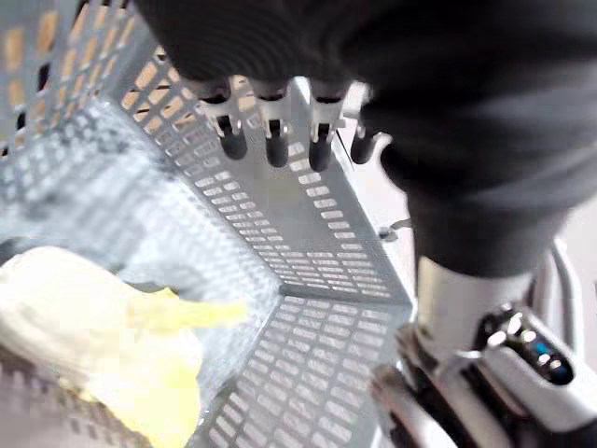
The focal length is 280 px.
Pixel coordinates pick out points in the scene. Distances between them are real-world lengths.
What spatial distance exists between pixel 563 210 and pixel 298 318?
30.6cm

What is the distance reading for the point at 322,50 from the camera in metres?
0.061

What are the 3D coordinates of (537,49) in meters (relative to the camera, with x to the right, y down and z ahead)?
(0.034, -0.027, 0.041)

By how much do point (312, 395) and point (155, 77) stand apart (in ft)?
0.987

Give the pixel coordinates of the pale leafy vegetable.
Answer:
(104, 327)

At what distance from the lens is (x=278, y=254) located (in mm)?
328

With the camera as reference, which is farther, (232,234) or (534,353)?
(232,234)

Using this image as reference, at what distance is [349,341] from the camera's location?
289 mm

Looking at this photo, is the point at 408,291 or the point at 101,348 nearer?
the point at 101,348

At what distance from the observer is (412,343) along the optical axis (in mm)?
111

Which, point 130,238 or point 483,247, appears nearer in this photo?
point 483,247

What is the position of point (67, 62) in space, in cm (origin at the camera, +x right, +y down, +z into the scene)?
(-12.9, -9.2, 15.1)

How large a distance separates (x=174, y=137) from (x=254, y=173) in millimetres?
82

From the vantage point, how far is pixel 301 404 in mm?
270

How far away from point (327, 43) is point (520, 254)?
0.066 metres

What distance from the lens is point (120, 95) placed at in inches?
9.29

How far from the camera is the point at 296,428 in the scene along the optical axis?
0.845 ft

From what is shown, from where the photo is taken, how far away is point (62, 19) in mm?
118
